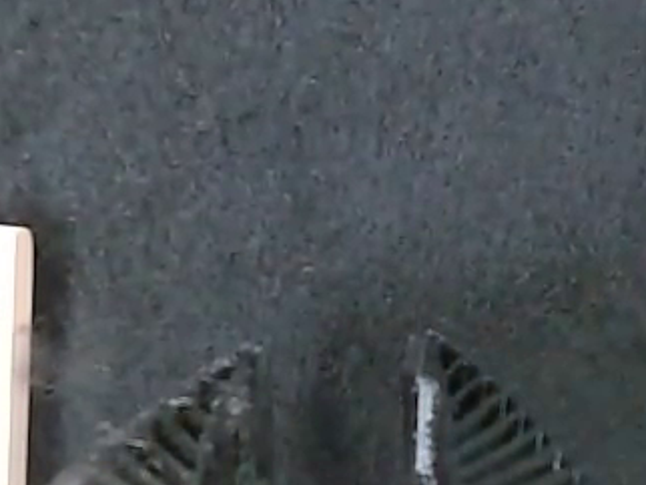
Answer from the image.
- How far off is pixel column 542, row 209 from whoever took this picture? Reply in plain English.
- The camera is 13.8 cm from pixel column 542, row 209.
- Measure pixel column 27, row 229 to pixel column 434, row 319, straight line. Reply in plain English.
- About 6.2 cm apart.
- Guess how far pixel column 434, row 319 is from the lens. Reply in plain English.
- Roughly 13.8 cm from the viewpoint.
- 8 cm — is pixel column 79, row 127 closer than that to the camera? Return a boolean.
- False
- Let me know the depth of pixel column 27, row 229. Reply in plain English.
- Estimated at 13.6 cm.
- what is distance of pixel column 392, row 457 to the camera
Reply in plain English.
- That's 13.9 cm.
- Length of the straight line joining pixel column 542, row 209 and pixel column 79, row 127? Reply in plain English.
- Looks like 7.0 cm.
